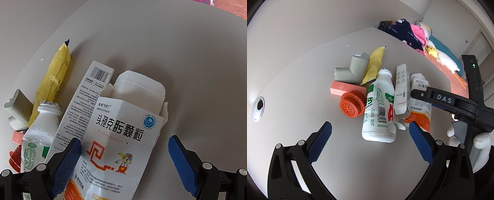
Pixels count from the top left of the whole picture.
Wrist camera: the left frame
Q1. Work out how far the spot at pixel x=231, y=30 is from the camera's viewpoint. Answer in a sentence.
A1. The spot at pixel x=231, y=30 lies at roughly 0.154 meters from the camera.

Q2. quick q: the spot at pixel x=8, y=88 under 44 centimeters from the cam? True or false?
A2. True.

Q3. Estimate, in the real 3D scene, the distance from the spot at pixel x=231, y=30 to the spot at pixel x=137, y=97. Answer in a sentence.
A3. The straight-line distance between the spot at pixel x=231, y=30 and the spot at pixel x=137, y=97 is 0.206 meters.

